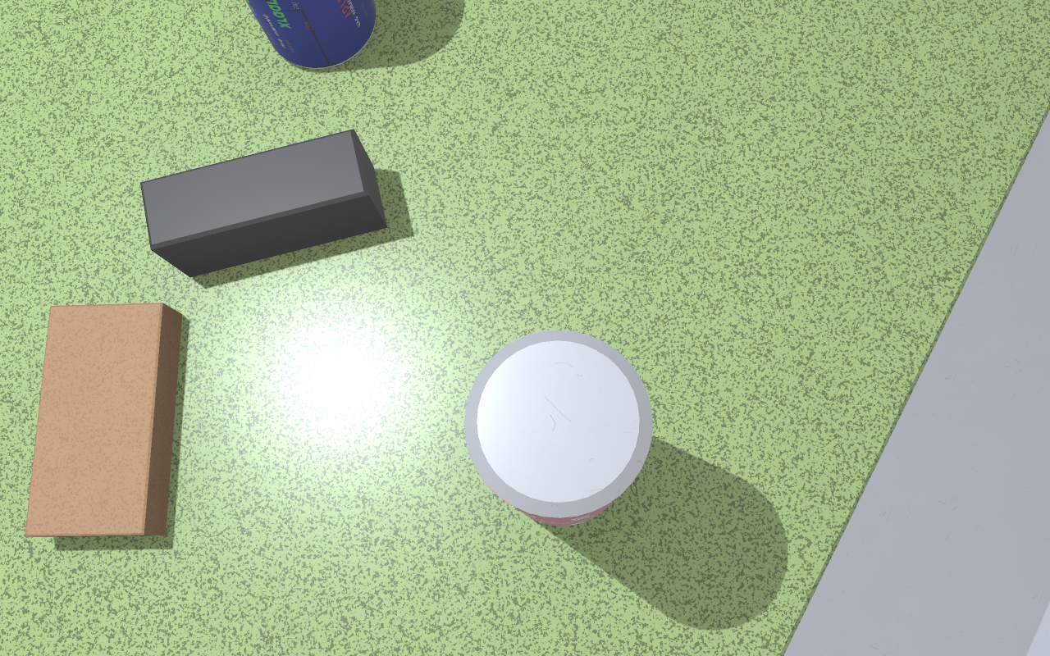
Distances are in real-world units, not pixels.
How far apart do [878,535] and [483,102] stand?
75.8 cm

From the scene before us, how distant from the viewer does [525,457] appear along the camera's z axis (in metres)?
0.247

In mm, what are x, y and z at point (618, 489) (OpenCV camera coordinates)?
(25, 44, 246)

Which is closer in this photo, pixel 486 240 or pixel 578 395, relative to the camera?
pixel 578 395

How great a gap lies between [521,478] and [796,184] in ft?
0.739

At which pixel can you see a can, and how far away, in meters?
[559, 425], 0.248 meters

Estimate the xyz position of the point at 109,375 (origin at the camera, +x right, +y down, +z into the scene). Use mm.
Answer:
(-173, 20, 375)

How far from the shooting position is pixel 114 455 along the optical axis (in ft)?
1.203

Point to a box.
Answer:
[105,421]

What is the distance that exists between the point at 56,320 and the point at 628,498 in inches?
9.99

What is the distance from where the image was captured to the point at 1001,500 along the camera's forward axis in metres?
0.973

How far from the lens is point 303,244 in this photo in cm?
40.0

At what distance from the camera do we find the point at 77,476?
36.5 cm

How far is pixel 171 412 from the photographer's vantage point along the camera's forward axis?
1.270 ft

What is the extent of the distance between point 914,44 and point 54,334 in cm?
40.4

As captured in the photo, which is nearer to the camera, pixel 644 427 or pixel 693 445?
pixel 644 427

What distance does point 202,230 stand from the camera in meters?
0.366

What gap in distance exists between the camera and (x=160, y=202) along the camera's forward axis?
14.53 inches

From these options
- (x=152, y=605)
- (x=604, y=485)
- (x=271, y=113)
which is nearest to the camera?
(x=604, y=485)
